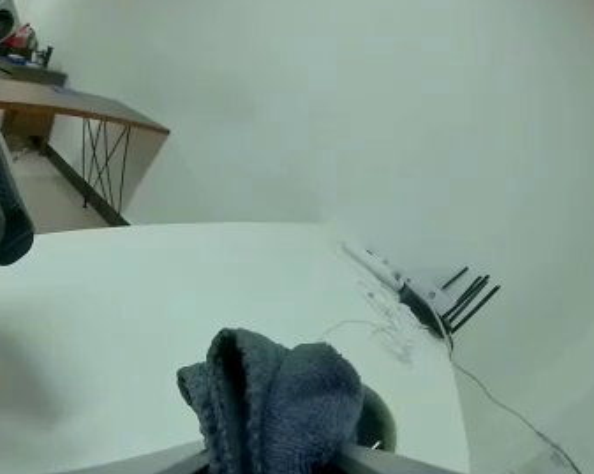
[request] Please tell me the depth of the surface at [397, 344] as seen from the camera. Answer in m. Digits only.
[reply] 0.494
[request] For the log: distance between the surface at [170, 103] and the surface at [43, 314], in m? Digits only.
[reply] 1.553
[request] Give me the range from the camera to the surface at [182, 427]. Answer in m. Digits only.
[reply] 0.146
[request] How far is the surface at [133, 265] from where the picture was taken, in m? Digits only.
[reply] 0.273
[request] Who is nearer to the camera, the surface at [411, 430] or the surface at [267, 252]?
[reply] surface at [411, 430]
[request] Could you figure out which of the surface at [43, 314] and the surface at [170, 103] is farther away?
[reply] surface at [170, 103]
